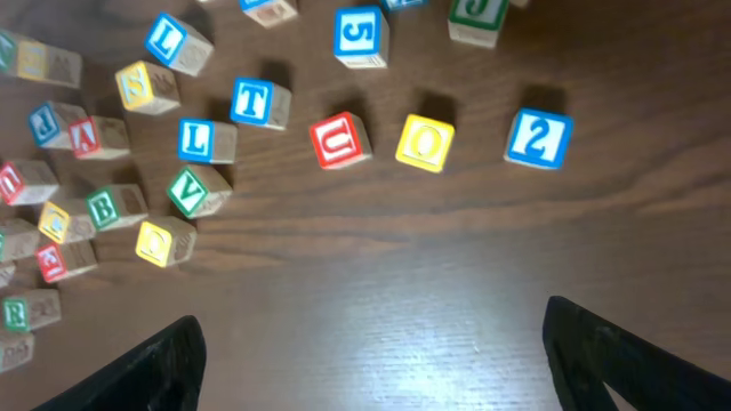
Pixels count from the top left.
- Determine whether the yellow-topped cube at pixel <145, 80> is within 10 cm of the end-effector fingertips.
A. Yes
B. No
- B.
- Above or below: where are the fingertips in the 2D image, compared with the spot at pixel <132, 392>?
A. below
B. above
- B.
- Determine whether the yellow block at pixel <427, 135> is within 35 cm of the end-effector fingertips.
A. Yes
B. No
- A.
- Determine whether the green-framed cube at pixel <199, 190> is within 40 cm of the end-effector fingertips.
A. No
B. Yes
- B.
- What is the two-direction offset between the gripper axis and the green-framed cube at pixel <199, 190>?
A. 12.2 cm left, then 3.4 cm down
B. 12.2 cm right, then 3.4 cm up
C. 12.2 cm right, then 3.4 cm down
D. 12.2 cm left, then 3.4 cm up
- A.
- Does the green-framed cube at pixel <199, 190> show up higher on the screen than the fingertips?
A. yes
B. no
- A.
